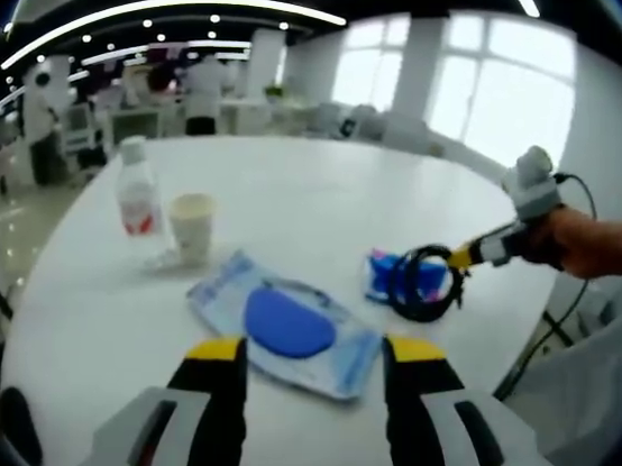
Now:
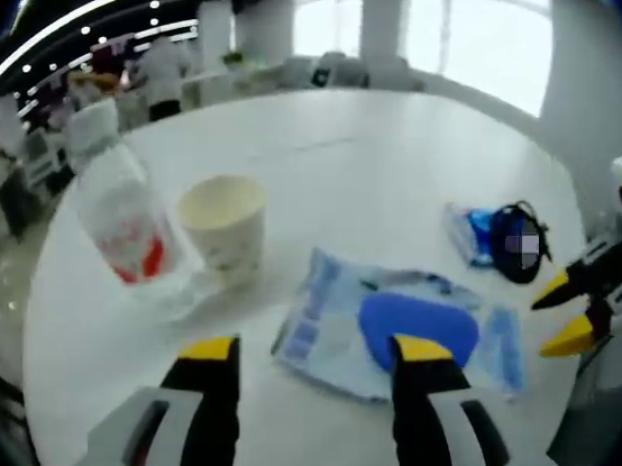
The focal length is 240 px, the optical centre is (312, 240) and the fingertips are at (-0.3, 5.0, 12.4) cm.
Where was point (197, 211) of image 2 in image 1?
[179, 208]
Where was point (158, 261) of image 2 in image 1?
[148, 227]
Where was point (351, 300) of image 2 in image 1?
[249, 287]
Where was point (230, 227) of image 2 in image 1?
[190, 220]
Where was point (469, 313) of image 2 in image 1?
[335, 324]
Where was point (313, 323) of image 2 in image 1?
[216, 288]
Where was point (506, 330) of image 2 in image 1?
[364, 346]
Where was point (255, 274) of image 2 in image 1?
[202, 258]
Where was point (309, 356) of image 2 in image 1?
[206, 305]
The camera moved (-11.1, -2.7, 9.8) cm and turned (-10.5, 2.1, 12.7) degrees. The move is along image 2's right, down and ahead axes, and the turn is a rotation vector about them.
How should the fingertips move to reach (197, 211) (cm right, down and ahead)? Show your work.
Match in image 1: (179, 208)
Lens distortion: too large to triangulate
Estimated depth ≈ 15.9 cm
Right of the camera ≈ -8.4 cm
Down from the camera ≈ -2.1 cm
From the fingertips = (right, down, depth) − fingertips = (-8.4, -2.1, 15.9) − (-0.3, 5.0, 12.4) = (-8.1, -7.1, 3.5) cm
Between the fingers? no
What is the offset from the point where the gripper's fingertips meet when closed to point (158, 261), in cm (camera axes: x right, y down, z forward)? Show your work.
Match in image 1: (148, 227)
Lens distortion: too large to triangulate
Estimated depth ≈ 13.0 cm
Right of the camera ≈ -9.8 cm
Down from the camera ≈ 1.3 cm
From the fingertips = (right, down, depth) − fingertips = (-9.8, 1.3, 13.0) − (-0.3, 5.0, 12.4) = (-9.5, -3.7, 0.6) cm
Between the fingers? no
